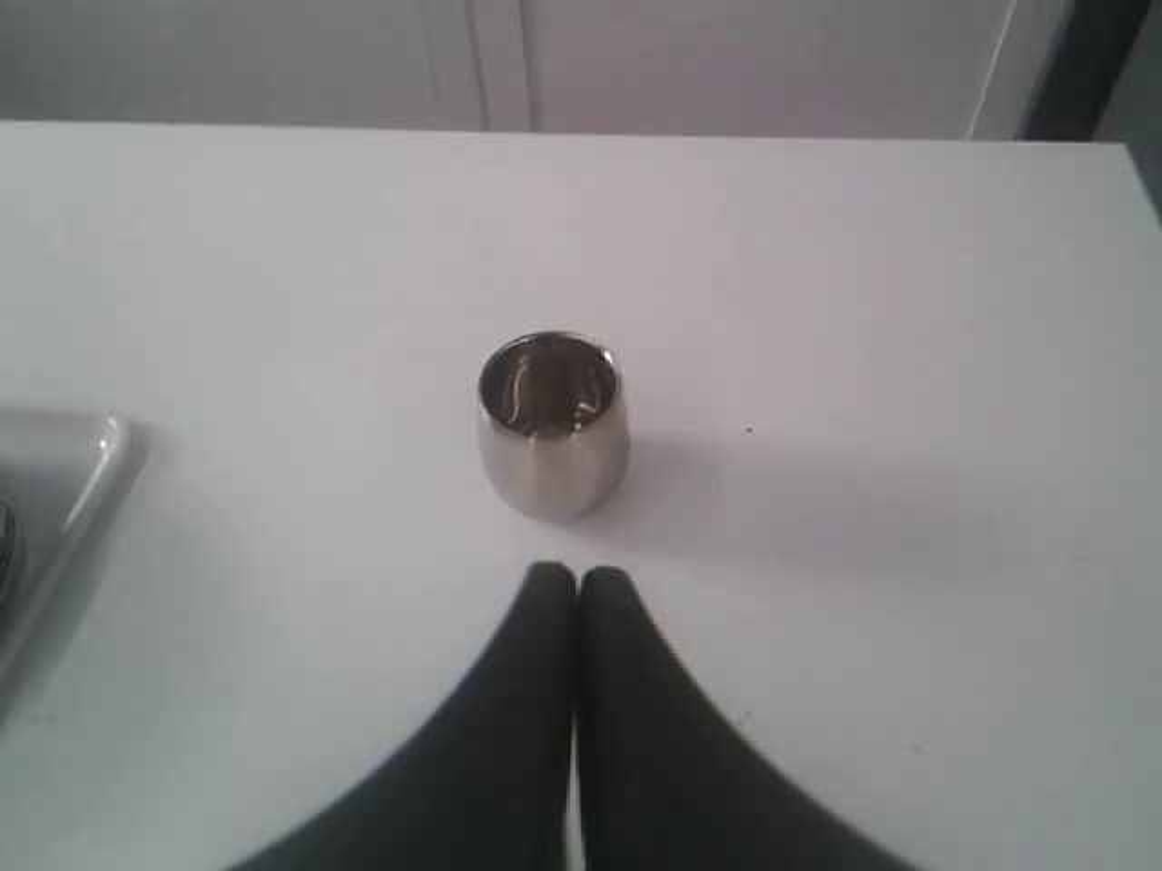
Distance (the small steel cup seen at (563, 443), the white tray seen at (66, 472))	11.7 inches
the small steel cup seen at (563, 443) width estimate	2.8 inches
